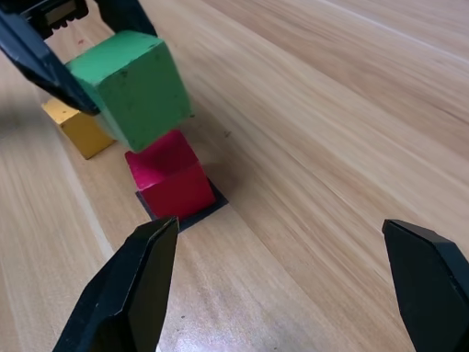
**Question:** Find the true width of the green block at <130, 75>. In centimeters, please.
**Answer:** Just about 4.0 cm.

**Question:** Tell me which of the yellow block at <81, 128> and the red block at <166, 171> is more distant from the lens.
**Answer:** The yellow block sits farther back.

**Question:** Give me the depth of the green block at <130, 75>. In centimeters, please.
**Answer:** That's 16.2 cm.

